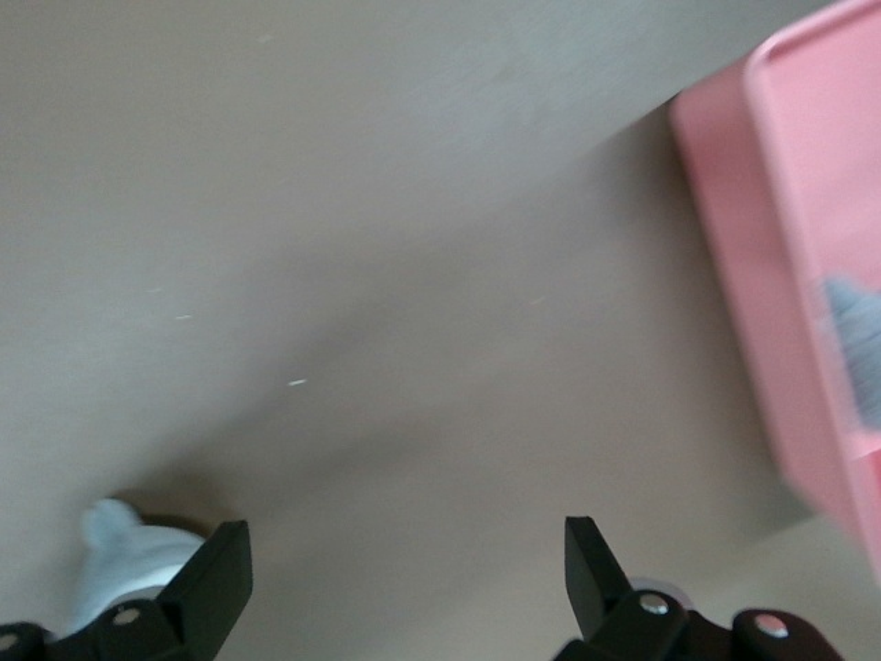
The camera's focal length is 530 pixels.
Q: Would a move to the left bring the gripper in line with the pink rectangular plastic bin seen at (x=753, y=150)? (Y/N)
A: N
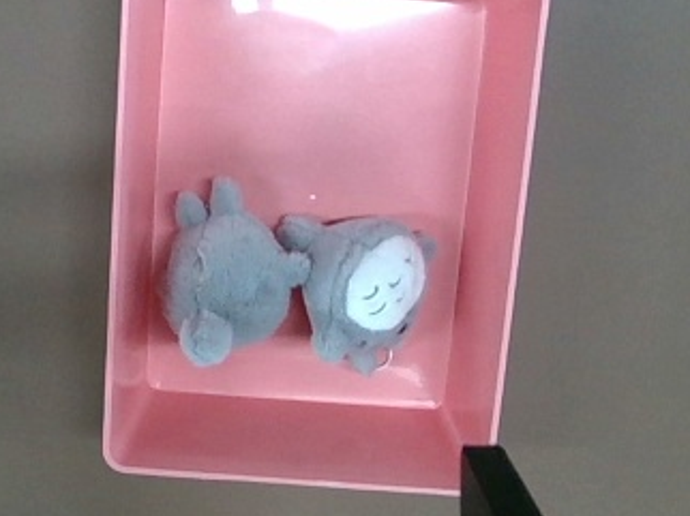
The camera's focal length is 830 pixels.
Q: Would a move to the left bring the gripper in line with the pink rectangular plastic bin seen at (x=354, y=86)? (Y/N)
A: N
